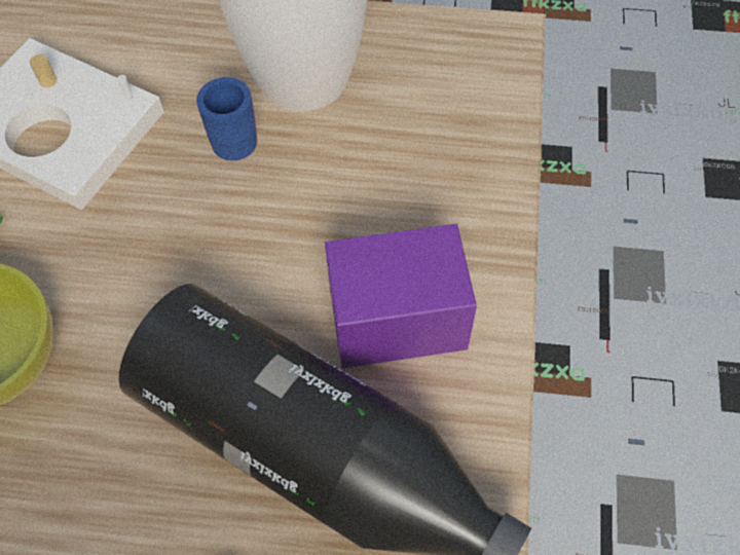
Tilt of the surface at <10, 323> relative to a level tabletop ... 0 degrees
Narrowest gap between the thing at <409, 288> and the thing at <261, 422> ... 13 millimeters
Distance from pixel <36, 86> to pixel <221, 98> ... 120 millimeters
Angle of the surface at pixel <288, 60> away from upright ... 7 degrees
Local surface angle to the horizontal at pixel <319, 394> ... 16 degrees
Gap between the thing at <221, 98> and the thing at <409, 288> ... 103 millimeters
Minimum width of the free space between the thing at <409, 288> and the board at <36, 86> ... 154 millimeters
